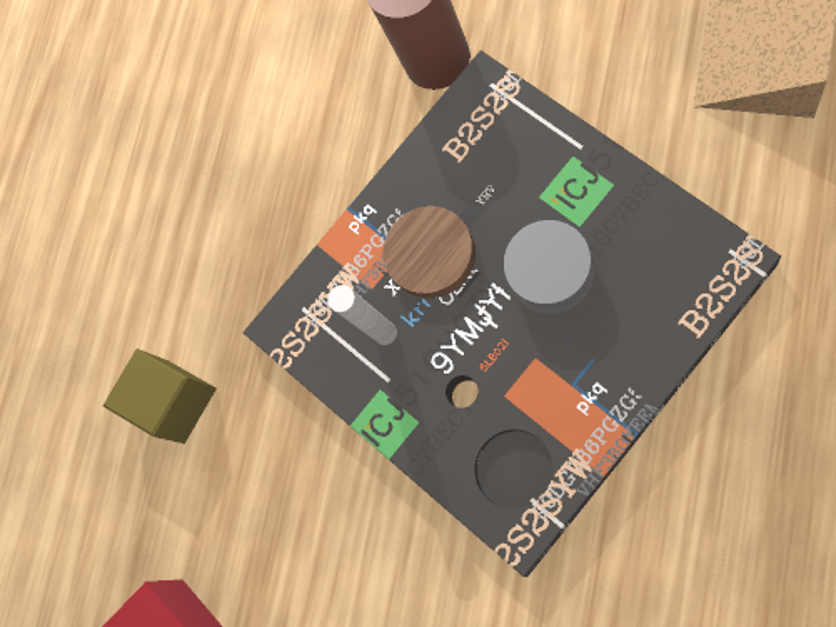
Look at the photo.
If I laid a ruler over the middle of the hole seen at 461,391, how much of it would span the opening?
0.6 in

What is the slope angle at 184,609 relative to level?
90°

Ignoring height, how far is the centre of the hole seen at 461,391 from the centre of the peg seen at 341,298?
1.9 in

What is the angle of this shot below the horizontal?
69°

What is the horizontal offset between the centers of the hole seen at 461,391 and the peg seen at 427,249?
2.7 in

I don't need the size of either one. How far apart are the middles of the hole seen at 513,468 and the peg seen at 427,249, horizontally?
4.3 in

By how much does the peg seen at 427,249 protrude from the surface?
0.4 in

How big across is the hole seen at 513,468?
1.4 in

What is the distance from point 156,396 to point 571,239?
8.1 in

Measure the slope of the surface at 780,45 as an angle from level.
32°

